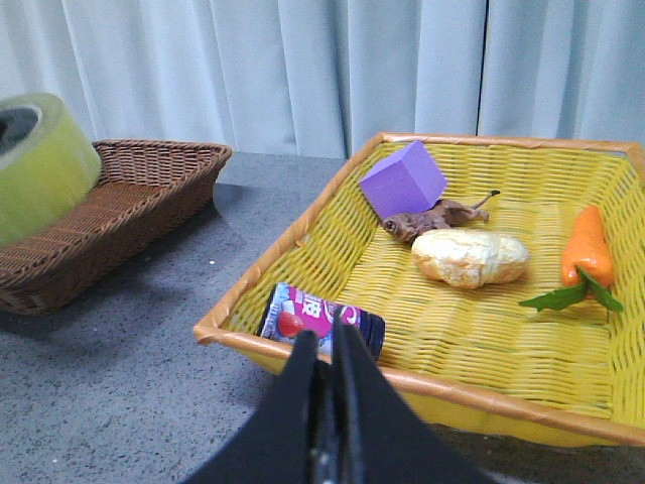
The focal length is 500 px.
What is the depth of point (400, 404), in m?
0.08
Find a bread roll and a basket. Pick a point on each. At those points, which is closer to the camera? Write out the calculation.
Bread roll: pixel (467, 257), depth ≈ 40.0 cm
Basket: pixel (482, 363), depth ≈ 35.3 cm
Comparison: 35.3 < 40.0
Answer: basket
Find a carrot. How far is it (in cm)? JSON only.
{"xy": [588, 252], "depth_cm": 40.3}
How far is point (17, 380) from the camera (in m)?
0.38
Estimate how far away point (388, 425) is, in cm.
7.4
